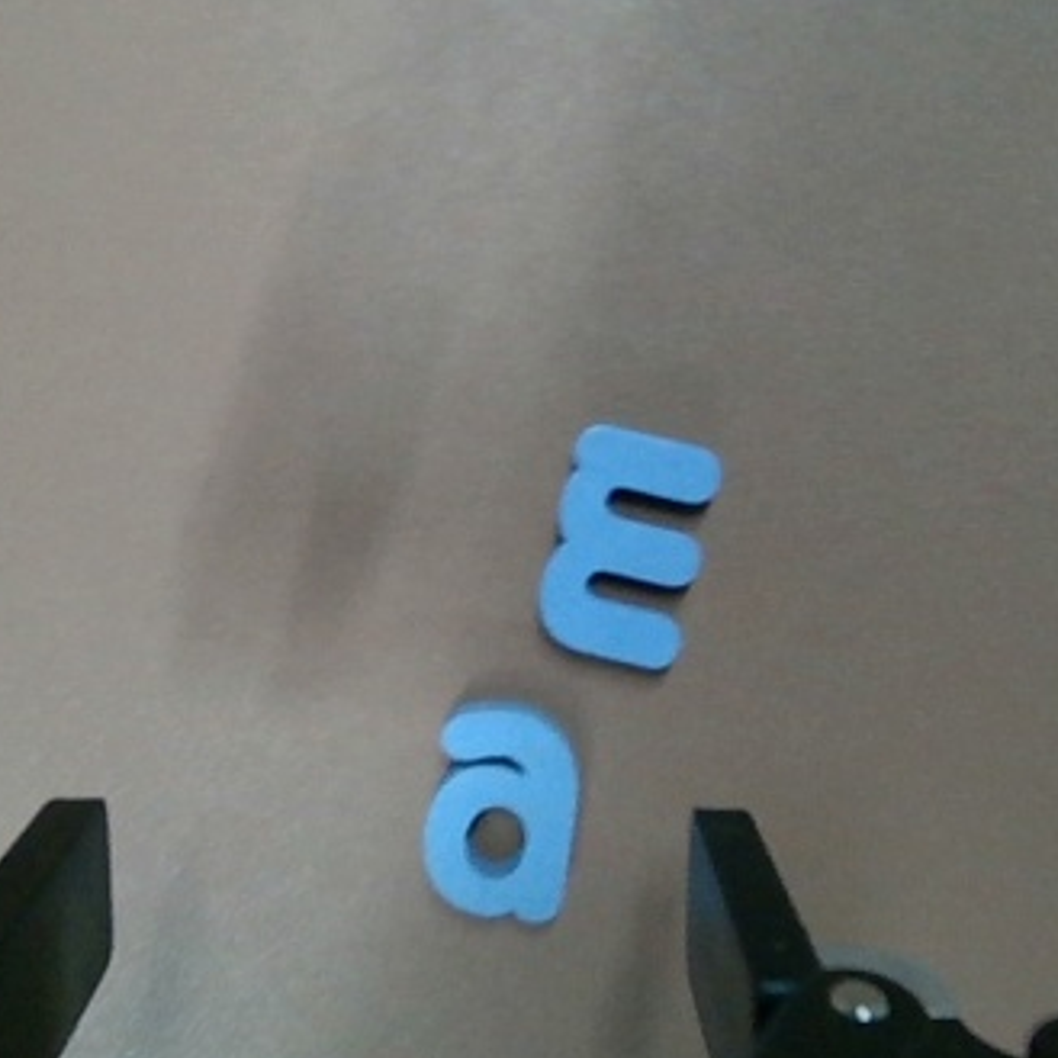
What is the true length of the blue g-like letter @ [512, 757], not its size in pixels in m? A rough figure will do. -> 0.03 m.
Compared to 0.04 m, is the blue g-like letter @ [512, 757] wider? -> No.
